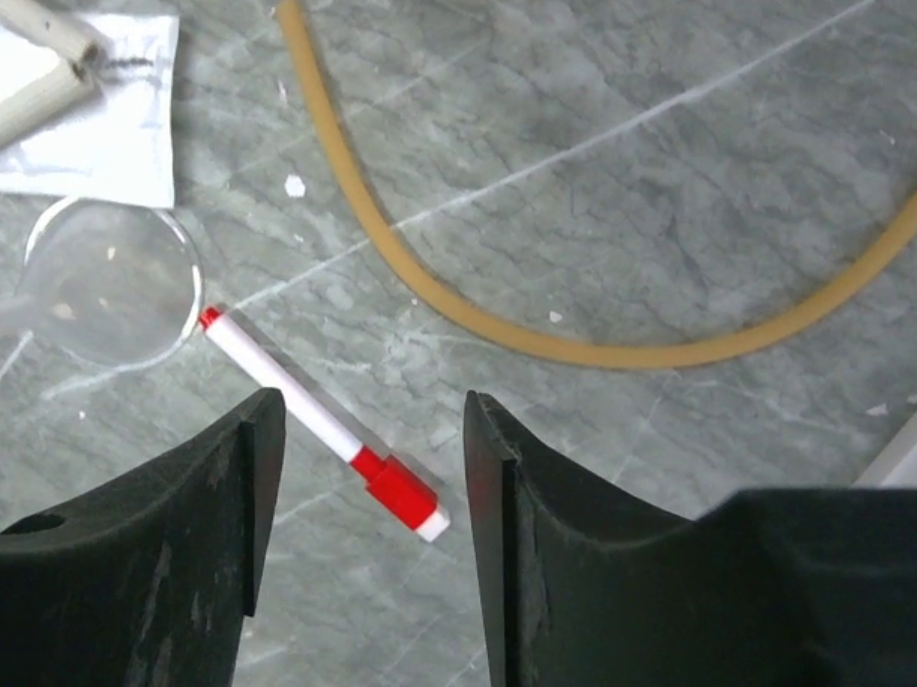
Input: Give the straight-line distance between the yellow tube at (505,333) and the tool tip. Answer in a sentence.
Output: The gap between the jaw tips and the yellow tube at (505,333) is about 0.08 m.
